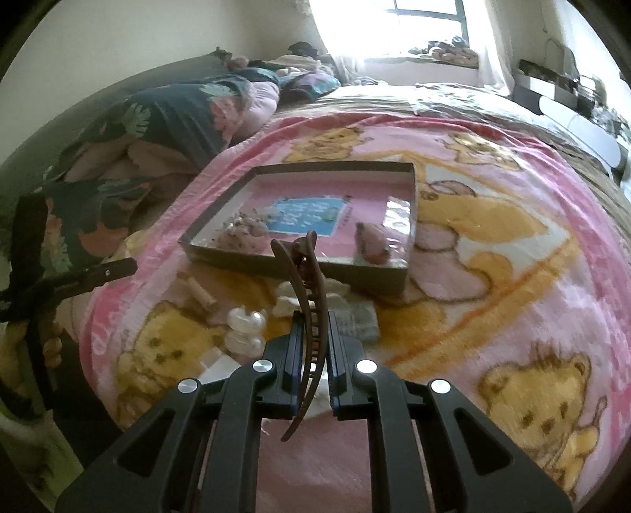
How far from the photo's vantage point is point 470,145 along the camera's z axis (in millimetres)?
435

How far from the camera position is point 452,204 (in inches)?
11.94

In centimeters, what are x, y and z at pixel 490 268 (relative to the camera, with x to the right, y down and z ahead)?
(19.6, 1.0, 21.5)

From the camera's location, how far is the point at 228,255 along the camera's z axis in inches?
10.56

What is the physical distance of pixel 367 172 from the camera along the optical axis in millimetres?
369

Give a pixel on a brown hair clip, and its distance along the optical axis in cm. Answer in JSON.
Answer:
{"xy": [321, 315], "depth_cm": 10.4}

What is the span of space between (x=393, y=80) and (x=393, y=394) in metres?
2.92

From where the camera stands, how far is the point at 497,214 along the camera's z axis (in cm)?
26.9

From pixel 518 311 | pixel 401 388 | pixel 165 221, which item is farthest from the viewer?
pixel 165 221

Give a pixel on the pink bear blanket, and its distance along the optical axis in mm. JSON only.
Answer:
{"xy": [492, 276], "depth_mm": 208}

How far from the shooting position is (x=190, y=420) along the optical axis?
5.2cm

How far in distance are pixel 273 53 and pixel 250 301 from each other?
2.88 meters

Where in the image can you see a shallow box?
(410, 185)

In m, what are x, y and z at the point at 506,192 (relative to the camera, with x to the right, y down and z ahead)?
(0.325, -0.112, 0.298)

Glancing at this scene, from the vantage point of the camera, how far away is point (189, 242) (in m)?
0.32

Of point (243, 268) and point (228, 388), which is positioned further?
point (243, 268)

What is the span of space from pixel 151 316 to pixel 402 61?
9.673 feet

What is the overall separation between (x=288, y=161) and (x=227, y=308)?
37.7 cm

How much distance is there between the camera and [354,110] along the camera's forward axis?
81.9 cm

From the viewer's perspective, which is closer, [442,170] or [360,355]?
[360,355]
